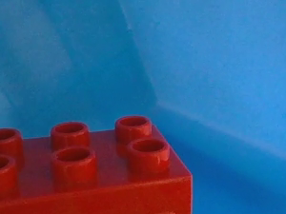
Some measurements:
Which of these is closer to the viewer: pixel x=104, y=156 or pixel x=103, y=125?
pixel x=104, y=156
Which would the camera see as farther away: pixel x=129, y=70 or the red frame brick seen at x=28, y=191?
pixel x=129, y=70
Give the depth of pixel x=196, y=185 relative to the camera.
16.8 centimeters
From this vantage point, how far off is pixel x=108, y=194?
7.5 centimeters
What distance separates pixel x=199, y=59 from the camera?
16.3 centimeters
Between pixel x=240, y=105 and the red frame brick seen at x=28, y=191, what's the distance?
10.9 centimeters
